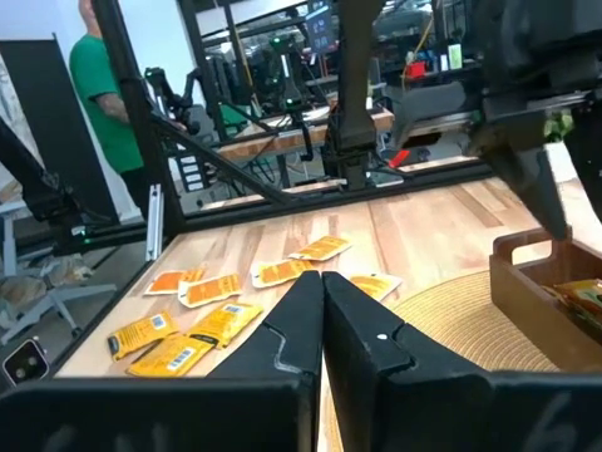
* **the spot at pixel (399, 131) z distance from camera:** 25.7 centimeters
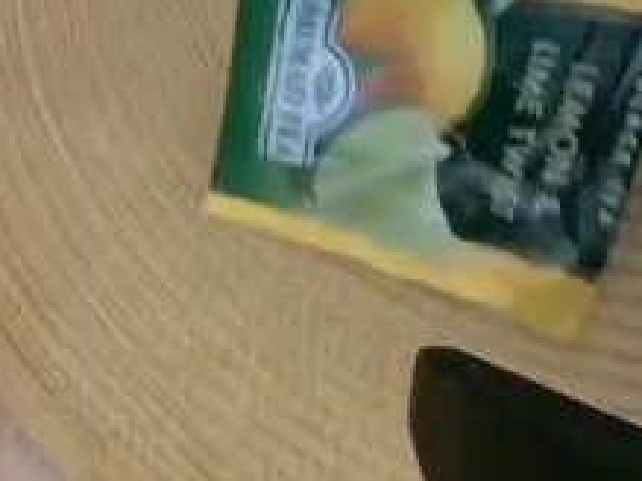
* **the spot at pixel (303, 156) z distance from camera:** 18.6 centimeters
